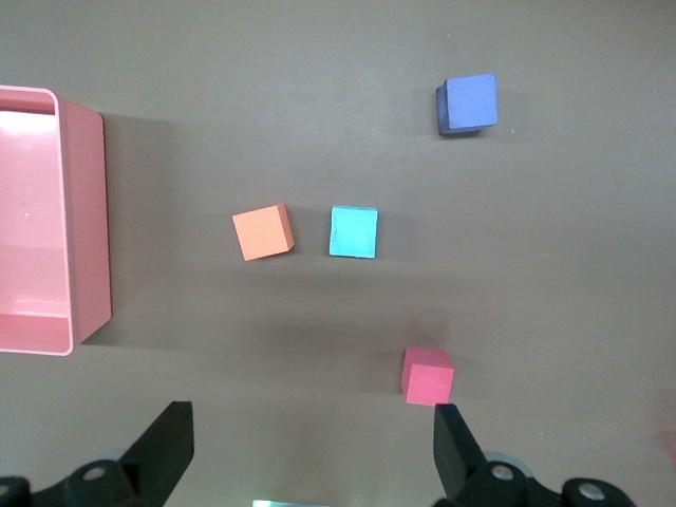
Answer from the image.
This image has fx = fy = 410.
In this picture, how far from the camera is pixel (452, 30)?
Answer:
Somewhere near 20.8in.
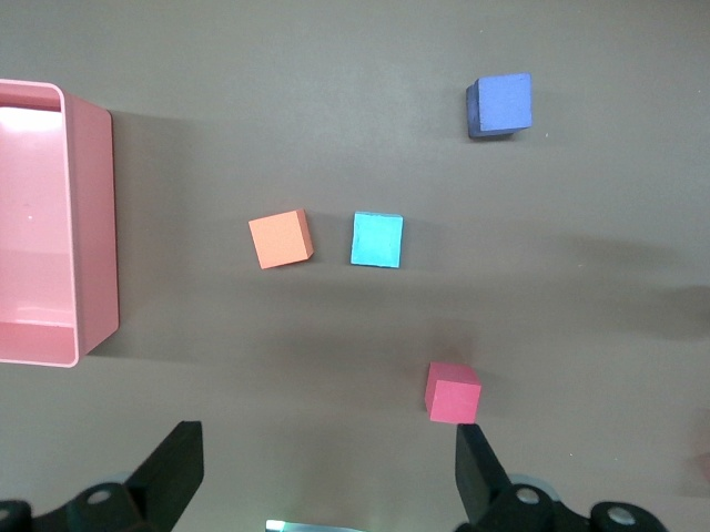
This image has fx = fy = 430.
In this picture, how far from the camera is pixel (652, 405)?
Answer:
Somewhere near 24.2in.
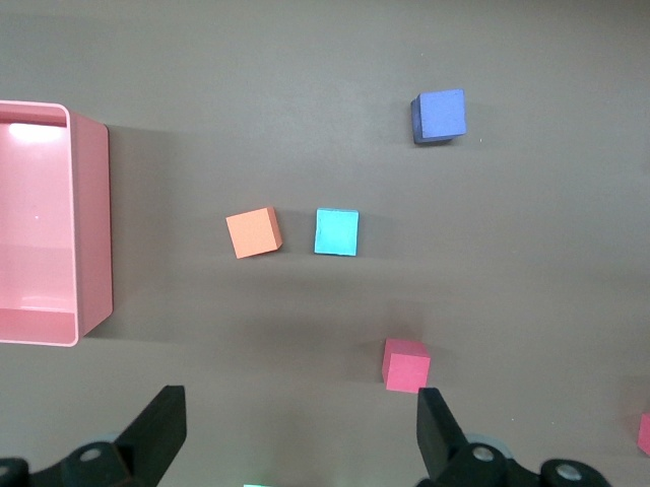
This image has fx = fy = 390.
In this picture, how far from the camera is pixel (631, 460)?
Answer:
Somewhere near 26.1in.
